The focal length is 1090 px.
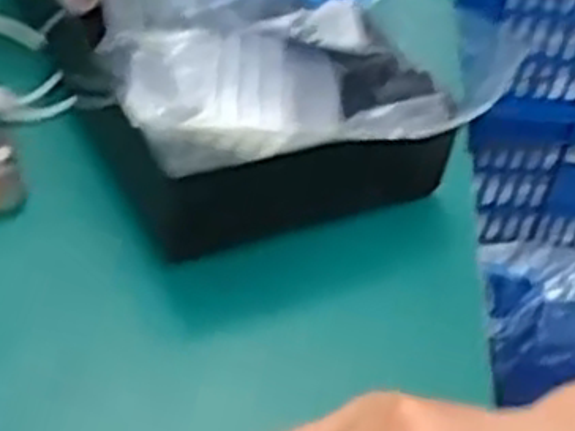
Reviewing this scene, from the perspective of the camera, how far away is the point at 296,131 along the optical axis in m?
0.55

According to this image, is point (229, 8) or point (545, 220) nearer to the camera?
point (229, 8)

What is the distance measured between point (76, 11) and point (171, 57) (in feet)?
0.41

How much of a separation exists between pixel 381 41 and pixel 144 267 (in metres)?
0.17

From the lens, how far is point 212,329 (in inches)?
21.29

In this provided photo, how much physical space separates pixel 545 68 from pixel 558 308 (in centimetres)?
52.1

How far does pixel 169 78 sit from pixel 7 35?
0.418 feet

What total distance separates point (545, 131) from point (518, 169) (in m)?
0.06

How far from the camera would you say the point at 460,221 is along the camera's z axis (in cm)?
57.3

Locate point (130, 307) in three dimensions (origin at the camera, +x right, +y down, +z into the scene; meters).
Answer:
(-0.076, 0.045, 0.536)

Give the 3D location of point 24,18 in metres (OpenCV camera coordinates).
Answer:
(-0.147, -0.110, 0.618)

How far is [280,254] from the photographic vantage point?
54.5 centimetres

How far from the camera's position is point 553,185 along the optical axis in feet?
4.18

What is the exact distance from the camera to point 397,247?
553mm

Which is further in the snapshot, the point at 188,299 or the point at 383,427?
the point at 188,299

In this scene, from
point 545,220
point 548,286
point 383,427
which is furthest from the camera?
point 545,220

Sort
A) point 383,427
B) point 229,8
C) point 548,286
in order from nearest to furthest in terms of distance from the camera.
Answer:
point 383,427, point 229,8, point 548,286

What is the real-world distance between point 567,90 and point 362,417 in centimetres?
89.5

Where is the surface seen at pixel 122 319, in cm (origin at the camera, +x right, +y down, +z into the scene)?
(-8.0, 5.1, 53.6)

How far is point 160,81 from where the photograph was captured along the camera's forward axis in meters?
0.54

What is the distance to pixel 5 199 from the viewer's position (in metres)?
0.52

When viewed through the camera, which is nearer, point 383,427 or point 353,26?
point 383,427

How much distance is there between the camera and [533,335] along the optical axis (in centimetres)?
71.9
